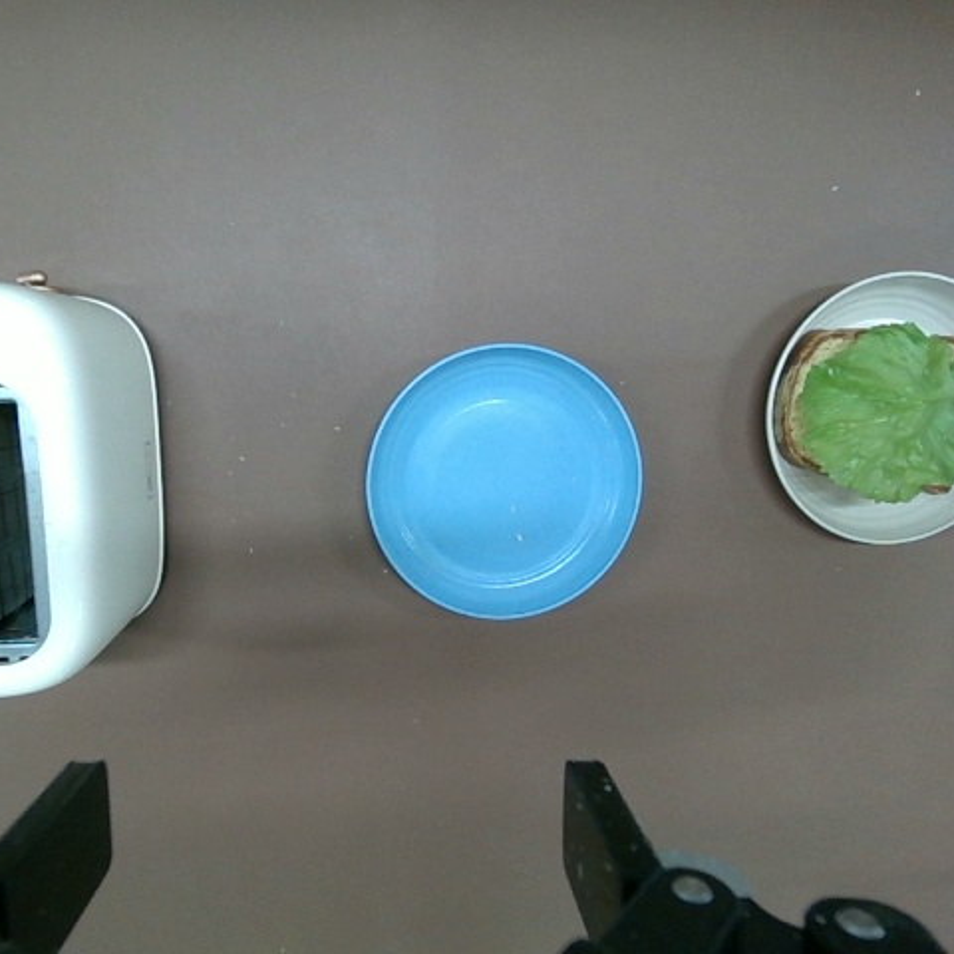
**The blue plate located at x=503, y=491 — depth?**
56.8 centimetres.

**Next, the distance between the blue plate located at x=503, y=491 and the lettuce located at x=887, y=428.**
27.5 centimetres.

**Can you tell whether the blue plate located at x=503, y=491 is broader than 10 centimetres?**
Yes.

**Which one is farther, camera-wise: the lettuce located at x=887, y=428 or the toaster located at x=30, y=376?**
The lettuce.

